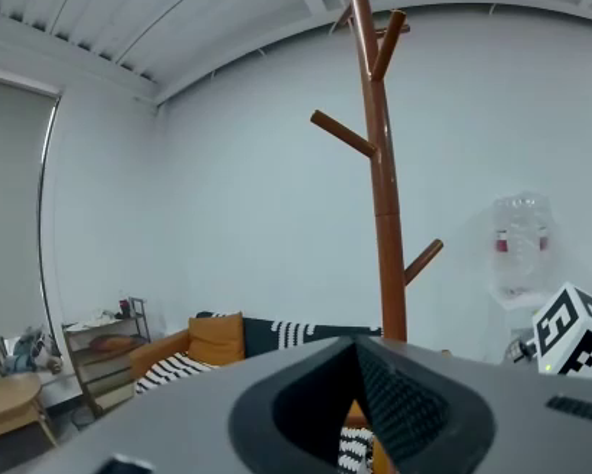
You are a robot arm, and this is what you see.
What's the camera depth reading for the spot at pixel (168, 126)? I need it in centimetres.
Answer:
About 214.4 cm
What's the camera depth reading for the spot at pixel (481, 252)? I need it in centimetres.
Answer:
About 86.8 cm
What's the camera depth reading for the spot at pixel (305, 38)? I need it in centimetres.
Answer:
About 135.8 cm
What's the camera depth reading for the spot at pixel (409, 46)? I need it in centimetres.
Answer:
About 99.9 cm
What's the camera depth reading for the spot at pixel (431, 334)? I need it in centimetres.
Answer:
About 100.4 cm
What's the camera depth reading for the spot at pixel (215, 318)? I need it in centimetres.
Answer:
About 169.2 cm
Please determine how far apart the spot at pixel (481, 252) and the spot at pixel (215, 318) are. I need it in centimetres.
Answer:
About 188.4 cm
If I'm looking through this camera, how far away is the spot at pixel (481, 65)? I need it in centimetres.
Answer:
About 78.8 cm
